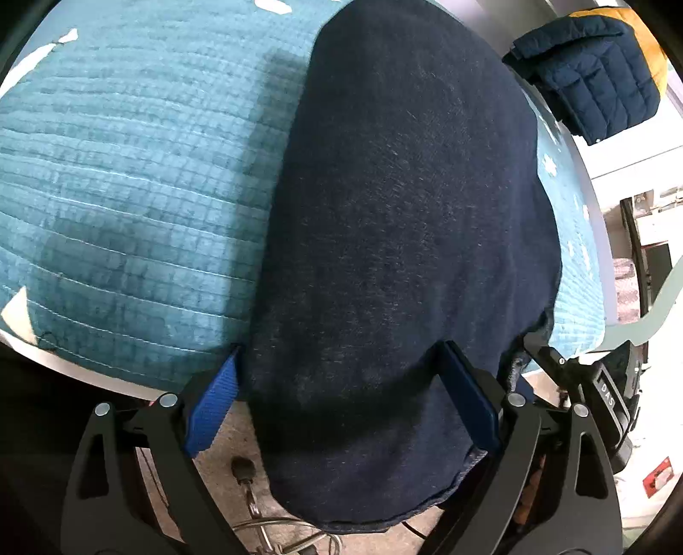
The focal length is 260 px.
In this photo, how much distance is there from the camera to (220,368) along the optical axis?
0.083 meters

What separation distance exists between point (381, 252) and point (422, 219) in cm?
2.6

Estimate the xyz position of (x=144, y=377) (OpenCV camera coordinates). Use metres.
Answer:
(-0.085, 0.044, 0.083)

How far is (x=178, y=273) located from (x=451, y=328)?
130mm

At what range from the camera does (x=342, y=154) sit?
0.091 m

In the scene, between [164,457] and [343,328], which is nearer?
[164,457]

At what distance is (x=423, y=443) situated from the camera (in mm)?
120

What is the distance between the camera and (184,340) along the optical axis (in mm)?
93

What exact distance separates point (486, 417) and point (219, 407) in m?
0.092

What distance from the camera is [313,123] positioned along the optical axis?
91 millimetres

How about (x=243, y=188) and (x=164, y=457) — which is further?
(x=243, y=188)

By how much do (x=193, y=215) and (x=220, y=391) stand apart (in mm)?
70

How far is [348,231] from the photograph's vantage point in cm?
9.5

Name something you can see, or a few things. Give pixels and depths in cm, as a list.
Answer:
- teal quilted bed cover (128, 171): 7.7 cm

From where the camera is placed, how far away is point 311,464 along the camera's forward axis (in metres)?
0.096

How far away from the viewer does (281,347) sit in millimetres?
93

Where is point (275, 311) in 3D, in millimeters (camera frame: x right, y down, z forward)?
(-24, 13, 93)
